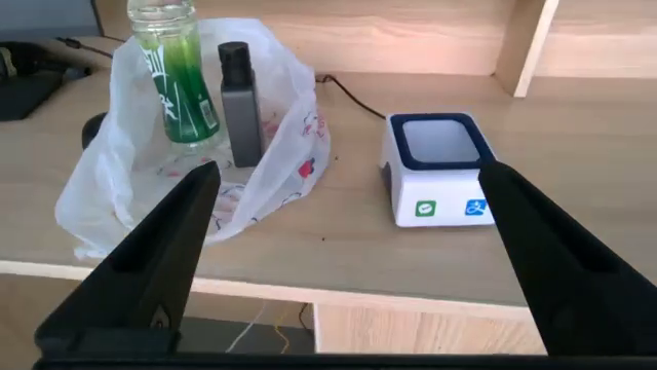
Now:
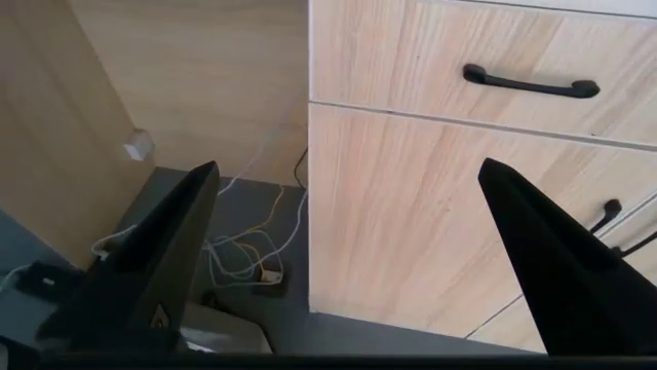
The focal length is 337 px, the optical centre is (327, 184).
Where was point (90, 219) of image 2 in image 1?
out of view
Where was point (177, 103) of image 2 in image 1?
hidden
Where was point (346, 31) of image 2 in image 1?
[359, 327]
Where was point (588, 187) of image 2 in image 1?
out of view
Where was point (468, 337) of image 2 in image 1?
out of view
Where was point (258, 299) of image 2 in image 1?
out of view
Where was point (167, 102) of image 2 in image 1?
hidden
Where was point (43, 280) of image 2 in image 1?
out of view
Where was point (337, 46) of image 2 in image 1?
[350, 335]
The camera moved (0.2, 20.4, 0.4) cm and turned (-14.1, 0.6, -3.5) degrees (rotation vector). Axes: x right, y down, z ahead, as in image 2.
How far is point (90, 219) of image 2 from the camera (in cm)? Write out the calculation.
Same point in image 1: out of view, so can't triangulate
Estimated depth ~ 108.7 cm
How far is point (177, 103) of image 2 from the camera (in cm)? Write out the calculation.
Same point in image 1: hidden, so can't triangulate
Estimated depth ~ 109.5 cm
